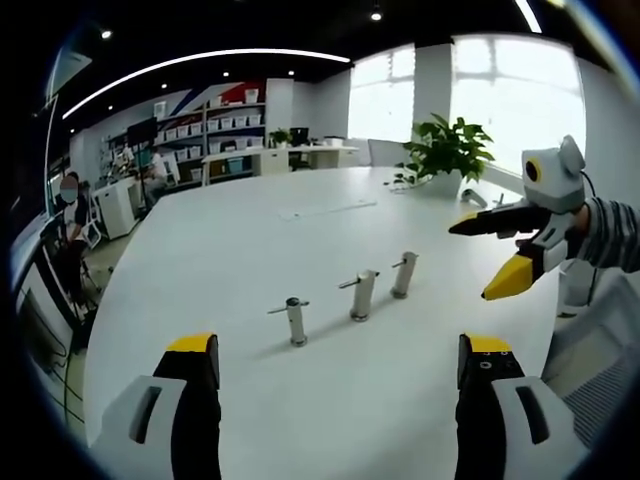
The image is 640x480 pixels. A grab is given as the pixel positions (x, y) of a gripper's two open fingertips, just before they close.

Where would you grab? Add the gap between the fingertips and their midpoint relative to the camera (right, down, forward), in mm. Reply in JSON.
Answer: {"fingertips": [[386, 267], [424, 278]], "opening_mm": 55, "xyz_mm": [97, 38, 270]}

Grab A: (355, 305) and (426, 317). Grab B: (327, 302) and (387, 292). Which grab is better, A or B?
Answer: B

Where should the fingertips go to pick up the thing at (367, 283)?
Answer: [[350, 279], [378, 314]]

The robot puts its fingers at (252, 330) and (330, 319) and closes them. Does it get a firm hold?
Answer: Yes

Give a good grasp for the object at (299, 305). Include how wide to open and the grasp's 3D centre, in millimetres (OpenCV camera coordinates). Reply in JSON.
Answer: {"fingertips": [[277, 314], [308, 333]], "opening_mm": 41, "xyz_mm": [-40, 79, 197]}

